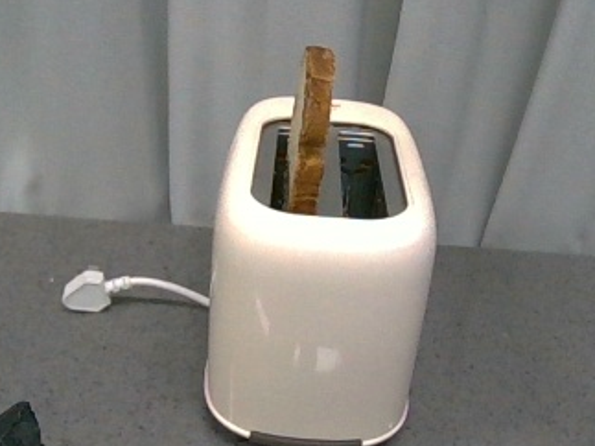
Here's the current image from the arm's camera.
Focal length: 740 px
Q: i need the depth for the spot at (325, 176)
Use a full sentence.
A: The z-distance from the camera to the spot at (325, 176) is 18.4 inches.
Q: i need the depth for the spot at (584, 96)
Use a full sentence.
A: The z-distance from the camera to the spot at (584, 96) is 25.8 inches.
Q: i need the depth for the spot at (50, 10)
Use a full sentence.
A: The z-distance from the camera to the spot at (50, 10) is 25.4 inches.
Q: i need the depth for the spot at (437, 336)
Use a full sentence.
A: The z-distance from the camera to the spot at (437, 336) is 23.7 inches.
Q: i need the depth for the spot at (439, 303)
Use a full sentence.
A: The z-distance from the camera to the spot at (439, 303) is 25.4 inches.
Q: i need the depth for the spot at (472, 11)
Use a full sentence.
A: The z-distance from the camera to the spot at (472, 11) is 24.9 inches.
